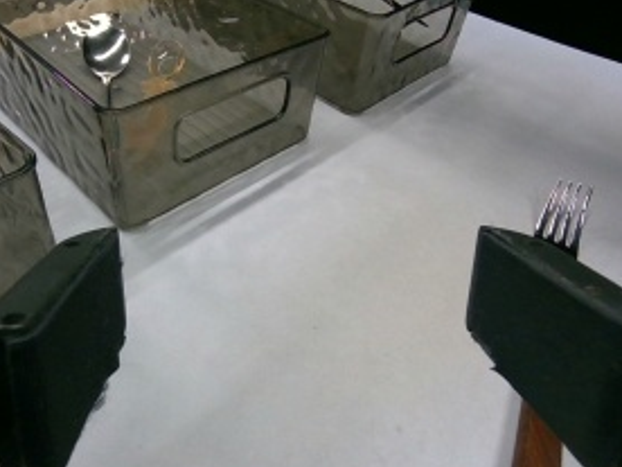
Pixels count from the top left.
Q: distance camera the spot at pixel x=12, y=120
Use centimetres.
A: 30.6cm
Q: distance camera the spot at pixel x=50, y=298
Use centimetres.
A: 6.7cm
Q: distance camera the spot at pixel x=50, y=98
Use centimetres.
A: 23.7cm
